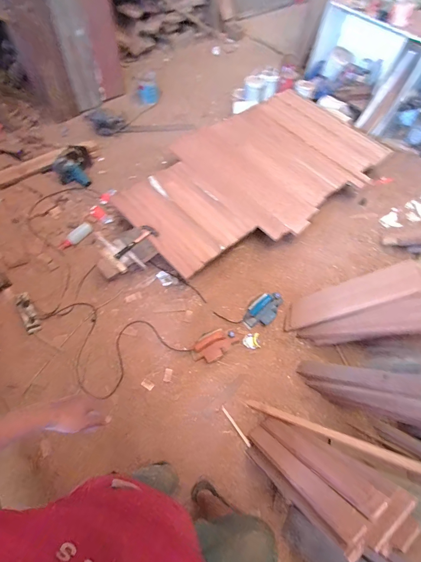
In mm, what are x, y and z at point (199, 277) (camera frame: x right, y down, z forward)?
(-69, -24, 1920)

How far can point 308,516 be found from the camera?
0.968m

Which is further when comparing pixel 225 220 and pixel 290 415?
pixel 225 220

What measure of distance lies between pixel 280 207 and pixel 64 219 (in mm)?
1542

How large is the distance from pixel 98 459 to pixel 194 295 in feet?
3.191

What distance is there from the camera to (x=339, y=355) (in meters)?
1.658

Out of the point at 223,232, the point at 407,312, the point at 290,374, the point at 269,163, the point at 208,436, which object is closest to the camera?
the point at 407,312

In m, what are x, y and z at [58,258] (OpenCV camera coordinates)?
(-1.003, -0.150, 1.952)

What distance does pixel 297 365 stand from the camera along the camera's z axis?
1630 millimetres

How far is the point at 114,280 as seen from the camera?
185.0cm

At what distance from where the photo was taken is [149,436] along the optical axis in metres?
1.426

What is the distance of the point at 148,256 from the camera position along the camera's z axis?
1742mm

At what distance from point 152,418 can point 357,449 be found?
0.933 meters

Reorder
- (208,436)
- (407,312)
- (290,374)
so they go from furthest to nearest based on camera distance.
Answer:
1. (290,374)
2. (208,436)
3. (407,312)

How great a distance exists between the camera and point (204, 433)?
1.434m

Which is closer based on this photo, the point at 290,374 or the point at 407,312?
the point at 407,312

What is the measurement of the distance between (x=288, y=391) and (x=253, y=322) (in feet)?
1.323

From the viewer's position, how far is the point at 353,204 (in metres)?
2.542

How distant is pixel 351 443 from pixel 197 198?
167.4 centimetres

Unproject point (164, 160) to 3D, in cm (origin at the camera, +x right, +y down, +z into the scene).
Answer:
(-36.3, -95.6, 235.7)

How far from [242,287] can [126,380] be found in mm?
866

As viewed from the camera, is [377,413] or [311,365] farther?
[311,365]

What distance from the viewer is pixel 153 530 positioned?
1.441 feet
